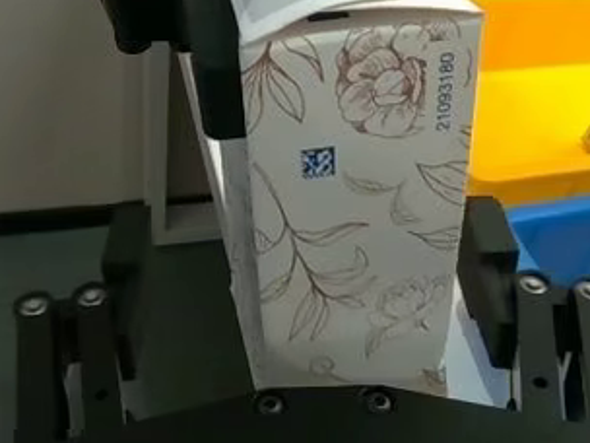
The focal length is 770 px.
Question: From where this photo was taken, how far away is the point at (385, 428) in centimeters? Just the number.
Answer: 12

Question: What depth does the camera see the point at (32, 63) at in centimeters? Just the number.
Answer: 110

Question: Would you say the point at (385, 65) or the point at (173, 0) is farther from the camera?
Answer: point at (173, 0)

